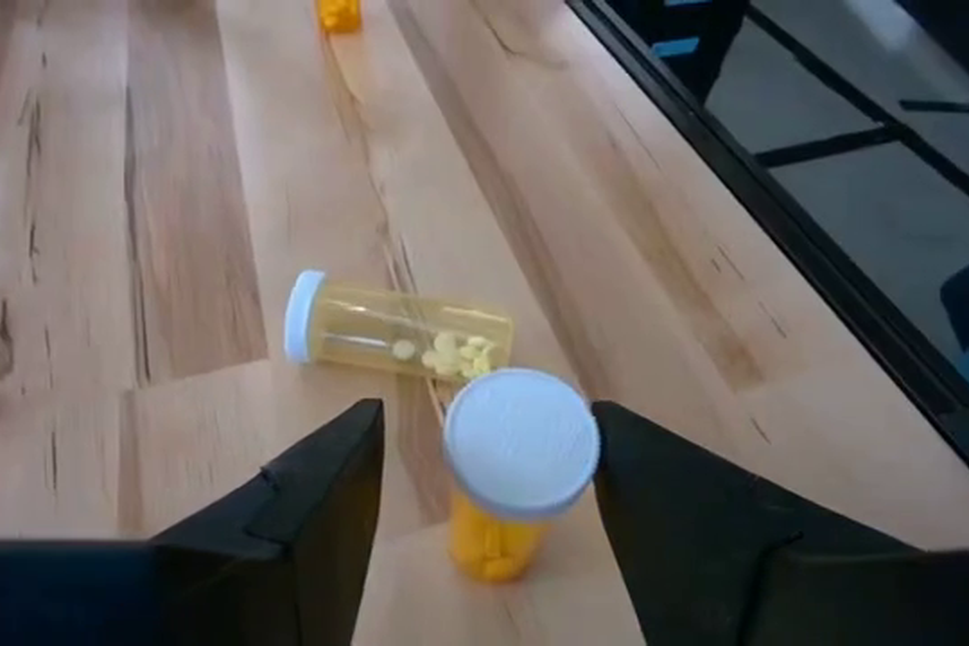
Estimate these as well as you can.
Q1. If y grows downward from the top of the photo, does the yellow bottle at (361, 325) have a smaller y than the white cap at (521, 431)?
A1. yes

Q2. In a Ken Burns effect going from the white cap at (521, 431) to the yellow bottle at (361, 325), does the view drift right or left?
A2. left

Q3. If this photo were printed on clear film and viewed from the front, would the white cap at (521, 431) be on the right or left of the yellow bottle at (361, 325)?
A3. right

